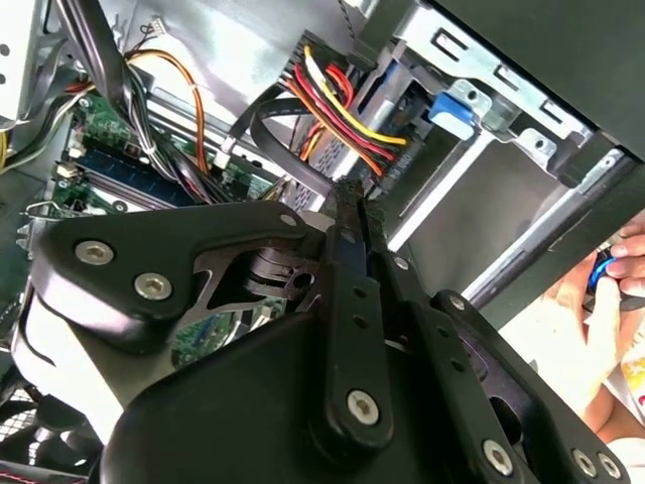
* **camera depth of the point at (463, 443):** 6.5 centimeters
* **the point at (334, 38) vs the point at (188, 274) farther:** The point at (334, 38)
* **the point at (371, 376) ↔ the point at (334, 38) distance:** 25.8 centimeters
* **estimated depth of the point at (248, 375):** 6.8 centimeters
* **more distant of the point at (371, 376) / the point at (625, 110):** The point at (625, 110)
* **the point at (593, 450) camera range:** 8.1 centimeters
